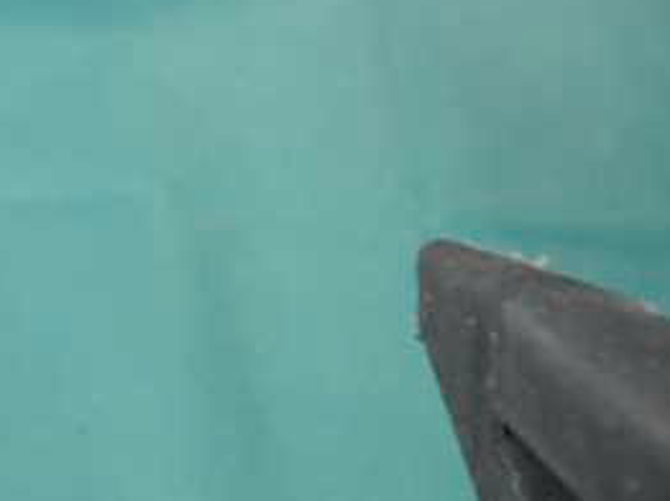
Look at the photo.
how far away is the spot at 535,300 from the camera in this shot 135 mm
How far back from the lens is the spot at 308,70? 657 mm
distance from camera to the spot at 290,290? 565 mm
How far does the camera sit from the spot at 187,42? 659 mm
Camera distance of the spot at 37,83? 624 mm
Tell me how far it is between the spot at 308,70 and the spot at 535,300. 527 mm
